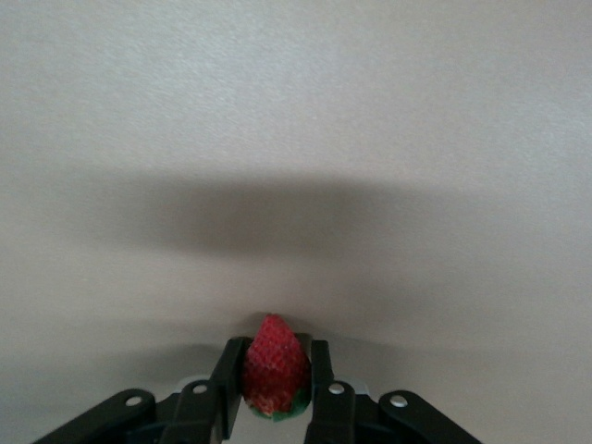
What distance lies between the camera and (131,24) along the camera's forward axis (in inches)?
4.80

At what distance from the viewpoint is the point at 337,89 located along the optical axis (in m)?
0.133

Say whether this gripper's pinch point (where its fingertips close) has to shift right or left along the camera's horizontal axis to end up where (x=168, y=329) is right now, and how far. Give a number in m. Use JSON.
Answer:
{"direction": "left", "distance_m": 0.044}

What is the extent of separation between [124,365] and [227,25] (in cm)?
14.2

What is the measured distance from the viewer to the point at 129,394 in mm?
110

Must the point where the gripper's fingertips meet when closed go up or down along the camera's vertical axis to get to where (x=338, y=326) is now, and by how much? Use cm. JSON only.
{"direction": "up", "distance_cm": 1.8}

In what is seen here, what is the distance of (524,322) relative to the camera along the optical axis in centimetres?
16.4

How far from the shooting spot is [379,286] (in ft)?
0.503

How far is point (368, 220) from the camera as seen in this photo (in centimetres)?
14.6

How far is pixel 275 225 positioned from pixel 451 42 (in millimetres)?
96

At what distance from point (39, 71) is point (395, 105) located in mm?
127

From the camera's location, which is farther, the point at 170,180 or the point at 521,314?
the point at 521,314

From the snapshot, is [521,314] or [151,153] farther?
[521,314]

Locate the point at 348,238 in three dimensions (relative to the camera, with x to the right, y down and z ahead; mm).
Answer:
(20, 5, 147)

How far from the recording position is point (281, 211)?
0.465 feet

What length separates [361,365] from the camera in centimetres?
16.2

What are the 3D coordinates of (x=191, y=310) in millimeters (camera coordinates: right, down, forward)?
(-45, 35, 149)

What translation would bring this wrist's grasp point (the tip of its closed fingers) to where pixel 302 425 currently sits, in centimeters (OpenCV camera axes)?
(1.2, 3.0, 0.1)

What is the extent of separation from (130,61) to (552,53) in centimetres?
15.7

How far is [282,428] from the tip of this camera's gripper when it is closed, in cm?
3.2

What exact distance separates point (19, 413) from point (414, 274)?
0.590ft

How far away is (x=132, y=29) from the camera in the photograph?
0.122m

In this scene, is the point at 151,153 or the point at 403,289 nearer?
the point at 151,153

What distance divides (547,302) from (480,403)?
5.8 cm

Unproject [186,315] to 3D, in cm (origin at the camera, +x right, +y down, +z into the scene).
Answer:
(-4.7, 3.7, 14.9)
